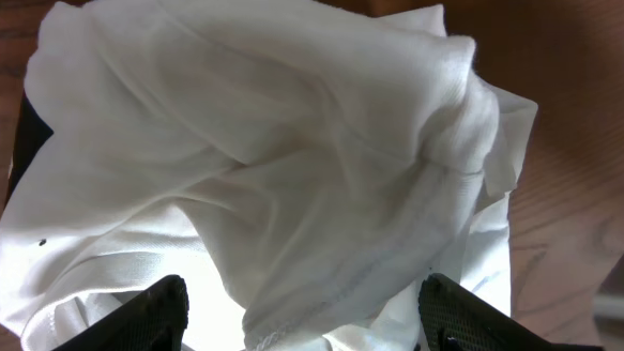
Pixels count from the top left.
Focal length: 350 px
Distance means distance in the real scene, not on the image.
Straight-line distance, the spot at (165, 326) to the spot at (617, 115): 341 millimetres.
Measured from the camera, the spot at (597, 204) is 277 millimetres away.
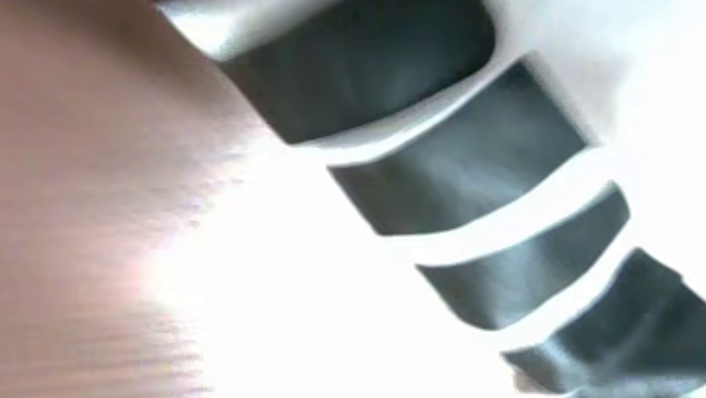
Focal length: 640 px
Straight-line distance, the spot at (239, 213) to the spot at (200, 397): 56 millimetres.
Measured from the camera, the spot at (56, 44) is 143 millimetres away.
